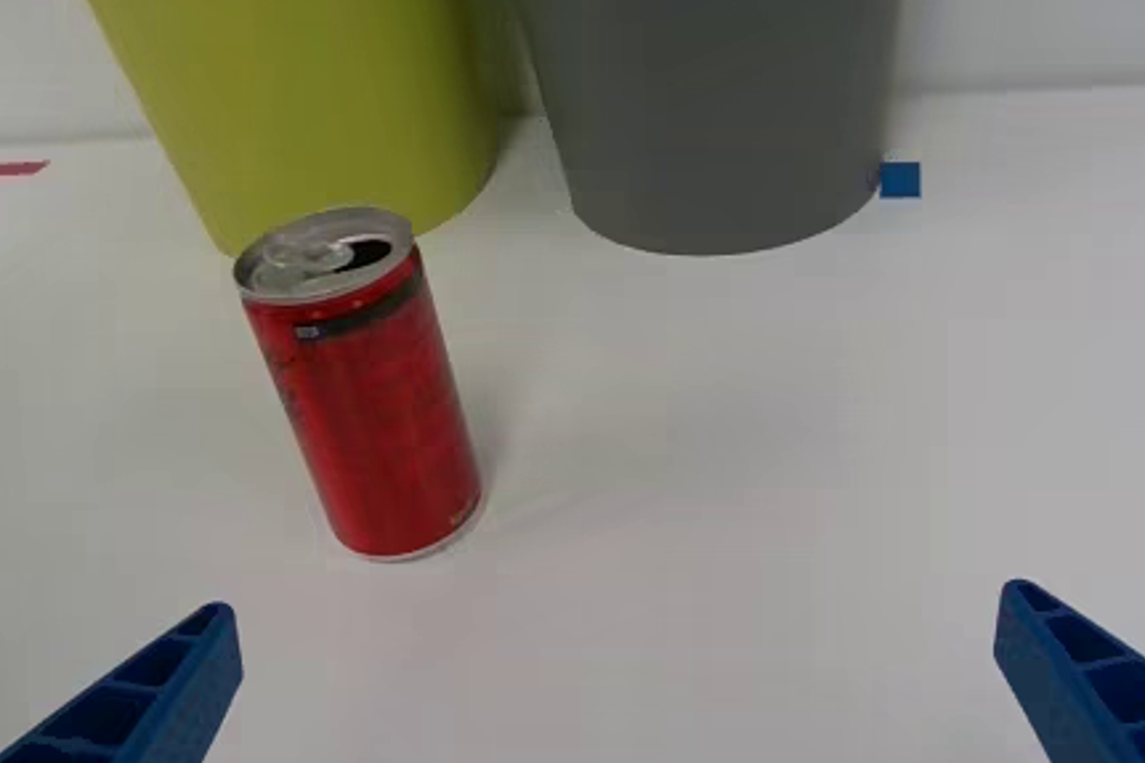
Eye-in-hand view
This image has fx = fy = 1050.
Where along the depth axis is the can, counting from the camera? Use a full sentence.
Relative to the camera, the can sits at a depth of 30 cm.
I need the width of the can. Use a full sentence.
The can has a width of 5 cm.
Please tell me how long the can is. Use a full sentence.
Lengthwise, the can comes in at around 11 cm.
